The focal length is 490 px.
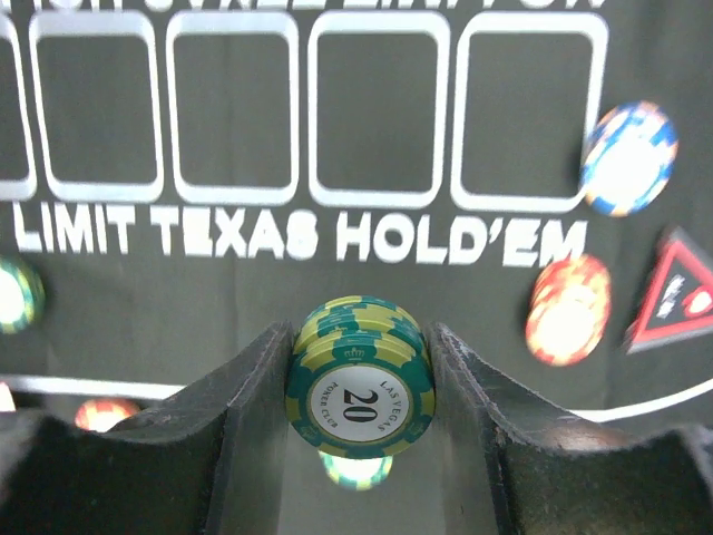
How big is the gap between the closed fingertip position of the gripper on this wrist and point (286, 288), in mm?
147

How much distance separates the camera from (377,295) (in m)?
0.28

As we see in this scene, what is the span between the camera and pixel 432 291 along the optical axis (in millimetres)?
279

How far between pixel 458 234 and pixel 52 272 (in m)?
0.25

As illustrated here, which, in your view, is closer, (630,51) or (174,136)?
(630,51)

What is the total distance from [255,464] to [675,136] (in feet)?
0.87

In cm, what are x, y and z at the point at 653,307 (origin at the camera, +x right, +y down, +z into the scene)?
(16.4, 2.2, 26.2)

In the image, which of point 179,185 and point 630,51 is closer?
point 630,51

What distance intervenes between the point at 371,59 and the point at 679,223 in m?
0.19

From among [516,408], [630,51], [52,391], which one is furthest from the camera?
[52,391]

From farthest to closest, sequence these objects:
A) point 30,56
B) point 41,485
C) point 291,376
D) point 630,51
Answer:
point 30,56, point 630,51, point 291,376, point 41,485

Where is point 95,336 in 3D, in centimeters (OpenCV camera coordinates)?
(-16.5, 4.3, 30.7)

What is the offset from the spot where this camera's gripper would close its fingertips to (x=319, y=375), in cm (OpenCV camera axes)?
(-1.1, 0.1, -1.8)

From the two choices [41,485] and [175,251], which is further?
[175,251]

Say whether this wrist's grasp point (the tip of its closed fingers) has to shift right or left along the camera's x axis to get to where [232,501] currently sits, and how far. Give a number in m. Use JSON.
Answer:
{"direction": "left", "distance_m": 0.021}

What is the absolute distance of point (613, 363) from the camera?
278mm

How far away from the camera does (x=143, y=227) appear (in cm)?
28.9

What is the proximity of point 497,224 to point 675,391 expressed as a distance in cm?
14.7

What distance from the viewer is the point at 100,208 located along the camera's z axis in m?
0.29

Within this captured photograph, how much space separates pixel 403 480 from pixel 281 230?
177mm

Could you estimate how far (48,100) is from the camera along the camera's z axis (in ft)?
0.91

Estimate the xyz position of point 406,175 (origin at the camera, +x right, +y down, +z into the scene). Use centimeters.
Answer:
(2.7, -5.1, 26.7)

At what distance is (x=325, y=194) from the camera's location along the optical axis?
0.27 m

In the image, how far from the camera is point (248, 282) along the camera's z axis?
28.9 cm

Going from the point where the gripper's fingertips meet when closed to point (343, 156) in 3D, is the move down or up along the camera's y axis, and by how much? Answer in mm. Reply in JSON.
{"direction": "up", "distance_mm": 89}

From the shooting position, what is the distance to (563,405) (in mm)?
286

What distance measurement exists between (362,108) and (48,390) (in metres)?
0.27
